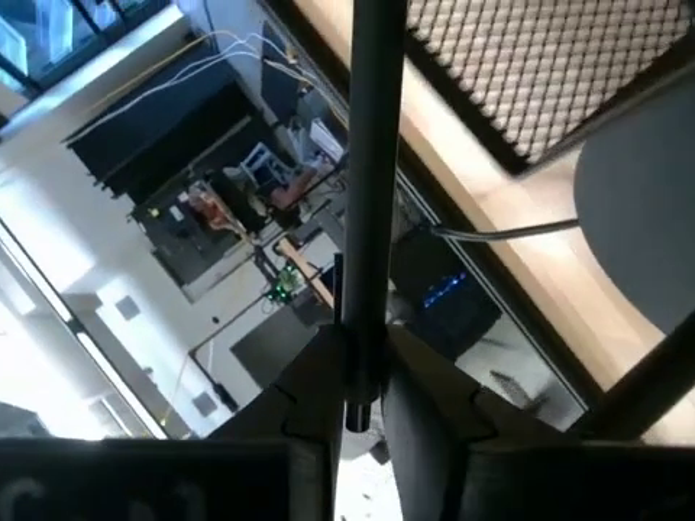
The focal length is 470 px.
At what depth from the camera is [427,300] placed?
11.693ft

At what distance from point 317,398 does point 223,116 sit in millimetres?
4086

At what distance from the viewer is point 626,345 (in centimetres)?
35.7

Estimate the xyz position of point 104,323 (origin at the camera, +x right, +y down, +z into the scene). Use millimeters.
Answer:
(-1865, 484, 3481)

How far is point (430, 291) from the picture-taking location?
11.706ft

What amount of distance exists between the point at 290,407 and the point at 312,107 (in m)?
3.187

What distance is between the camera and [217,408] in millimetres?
3482

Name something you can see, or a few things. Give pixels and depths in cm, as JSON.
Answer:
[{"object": "black pen", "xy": [362, 174], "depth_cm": 9.5}]

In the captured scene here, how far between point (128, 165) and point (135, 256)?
0.750 meters

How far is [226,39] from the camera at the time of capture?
3683 mm

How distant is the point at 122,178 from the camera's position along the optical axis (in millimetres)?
3651

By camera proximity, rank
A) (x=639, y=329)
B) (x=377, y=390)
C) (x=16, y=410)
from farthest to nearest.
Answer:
1. (x=16, y=410)
2. (x=639, y=329)
3. (x=377, y=390)

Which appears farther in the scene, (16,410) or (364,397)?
(16,410)

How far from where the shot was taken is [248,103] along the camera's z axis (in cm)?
386.3

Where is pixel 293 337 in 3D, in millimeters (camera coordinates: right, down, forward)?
(-419, 593, 3570)

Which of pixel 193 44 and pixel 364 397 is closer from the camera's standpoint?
pixel 364 397

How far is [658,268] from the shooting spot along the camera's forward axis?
227 mm

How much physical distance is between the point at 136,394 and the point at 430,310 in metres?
2.294
